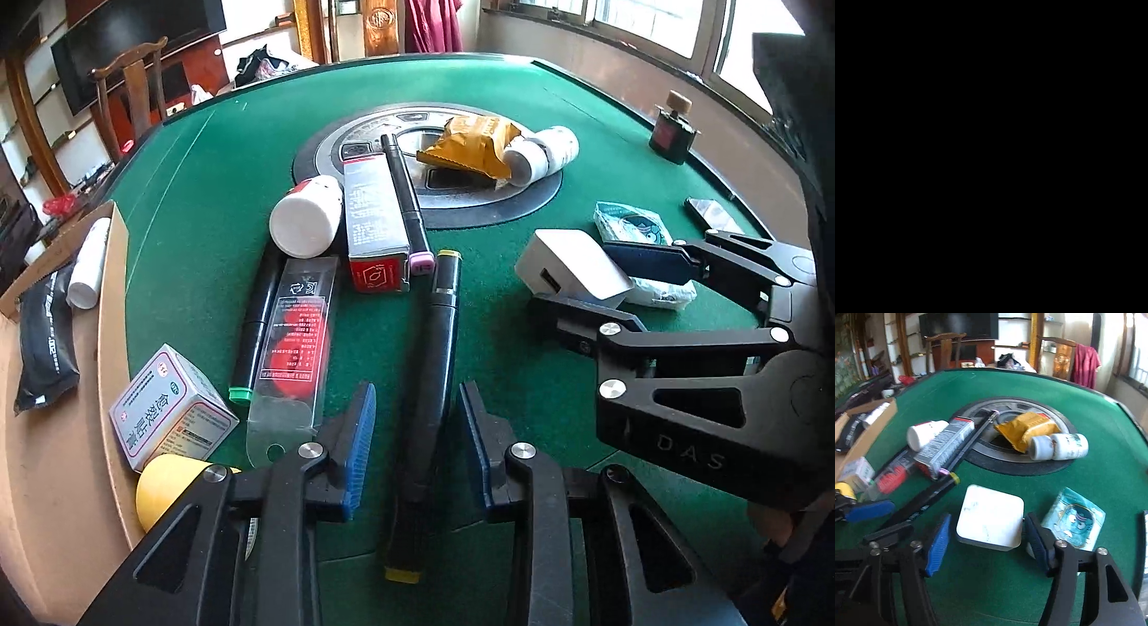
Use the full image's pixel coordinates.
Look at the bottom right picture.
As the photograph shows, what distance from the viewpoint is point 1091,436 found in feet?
0.756

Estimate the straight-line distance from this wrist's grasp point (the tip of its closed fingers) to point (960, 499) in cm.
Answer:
3.9

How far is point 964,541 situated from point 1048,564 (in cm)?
6.2

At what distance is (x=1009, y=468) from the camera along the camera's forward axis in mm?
175

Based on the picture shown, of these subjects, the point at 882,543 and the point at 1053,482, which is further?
the point at 1053,482

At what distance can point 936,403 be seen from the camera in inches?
12.14

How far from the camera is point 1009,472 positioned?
0.564 feet

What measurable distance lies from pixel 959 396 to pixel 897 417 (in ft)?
0.518

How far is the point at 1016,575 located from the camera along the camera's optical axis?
3.96 inches

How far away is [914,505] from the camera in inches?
5.22

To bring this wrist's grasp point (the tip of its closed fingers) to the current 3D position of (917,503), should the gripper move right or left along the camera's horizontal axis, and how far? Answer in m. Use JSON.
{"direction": "left", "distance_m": 0.074}

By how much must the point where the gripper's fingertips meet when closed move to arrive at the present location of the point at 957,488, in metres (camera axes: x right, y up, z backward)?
(-0.035, 0.021, -0.031)

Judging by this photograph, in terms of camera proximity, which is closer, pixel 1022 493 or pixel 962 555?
pixel 962 555

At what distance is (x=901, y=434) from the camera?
23.0 centimetres

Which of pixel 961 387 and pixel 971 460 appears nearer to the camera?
pixel 971 460

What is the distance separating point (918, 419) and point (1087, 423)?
1.152 feet

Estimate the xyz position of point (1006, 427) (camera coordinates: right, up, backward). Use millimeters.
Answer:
(21, 58, -199)

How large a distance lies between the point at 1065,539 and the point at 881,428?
0.362 meters

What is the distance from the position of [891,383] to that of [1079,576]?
209.9 cm

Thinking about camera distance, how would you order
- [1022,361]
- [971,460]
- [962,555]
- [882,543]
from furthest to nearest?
[1022,361] > [971,460] > [962,555] > [882,543]

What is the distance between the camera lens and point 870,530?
0.118 metres

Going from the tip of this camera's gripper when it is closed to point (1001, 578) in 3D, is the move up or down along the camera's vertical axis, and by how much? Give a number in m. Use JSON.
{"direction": "down", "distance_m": 0.048}

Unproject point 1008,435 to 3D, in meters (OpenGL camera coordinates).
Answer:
(0.022, 0.044, -0.191)

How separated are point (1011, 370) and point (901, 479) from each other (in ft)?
1.920

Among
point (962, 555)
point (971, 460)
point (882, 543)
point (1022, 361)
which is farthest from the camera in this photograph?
point (1022, 361)

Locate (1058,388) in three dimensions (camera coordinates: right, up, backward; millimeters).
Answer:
(221, 268, -402)

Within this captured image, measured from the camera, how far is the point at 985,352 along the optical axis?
5.402 ft
